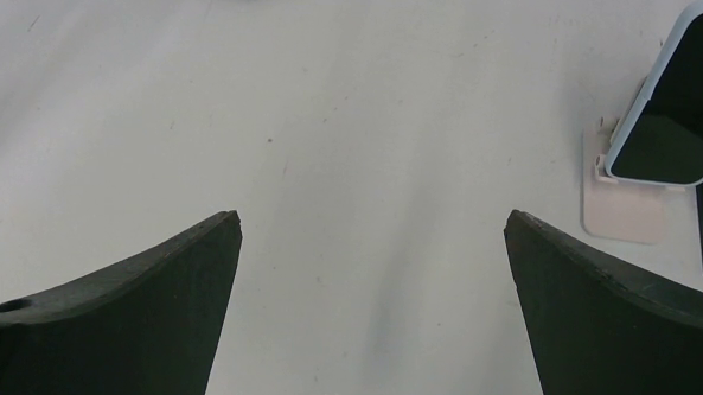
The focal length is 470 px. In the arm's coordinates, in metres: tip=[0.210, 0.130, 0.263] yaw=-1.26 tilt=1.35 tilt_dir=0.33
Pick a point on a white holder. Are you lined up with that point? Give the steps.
White holder: pixel (625, 202)
Going straight down, the gripper lands at: (400, 327)
Error right in the picture ≈ 0.199 m
Error up in the picture ≈ 0.100 m
Picture right, in the arm's axes = (cos(yaw), sin(yaw)) = (cos(-1.26), sin(-1.26)) = (0.306, -0.952)
Picture up, in the arm's axes = (-sin(yaw), cos(yaw)) = (0.952, 0.306)
Move = error right × picture right + error up × picture up = 0.199 × (0.306, -0.952) + 0.100 × (0.952, 0.306) = (0.156, -0.159) m
Goal = tip + move = (0.210, 0.130) + (0.156, -0.159) = (0.366, -0.029) m
Distance to move = √(0.156² + (-0.159)²) = 0.223 m
Lined up (within 0.02 m)? 0.223 ≥ 0.02, so no
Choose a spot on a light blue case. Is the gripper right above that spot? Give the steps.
Light blue case: pixel (684, 101)
Going straight down, the gripper lands at: (400, 327)
Error right in the picture ≈ 0.199 m
Error up in the picture ≈ 0.125 m
Picture right, in the arm's axes = (cos(yaw), sin(yaw)) = (cos(-1.26), sin(-1.26)) = (0.306, -0.952)
Picture up, in the arm's axes = (-sin(yaw), cos(yaw)) = (0.952, 0.306)
Move = error right × picture right + error up × picture up = 0.199 × (0.306, -0.952) + 0.125 × (0.952, 0.306) = (0.180, -0.151) m
Goal = tip + move = (0.210, 0.130) + (0.180, -0.151) = (0.390, -0.021) m
Distance to move = √(0.180² + (-0.151)²) = 0.235 m
Lined up (within 0.02 m)? 0.235 ≥ 0.02, so no
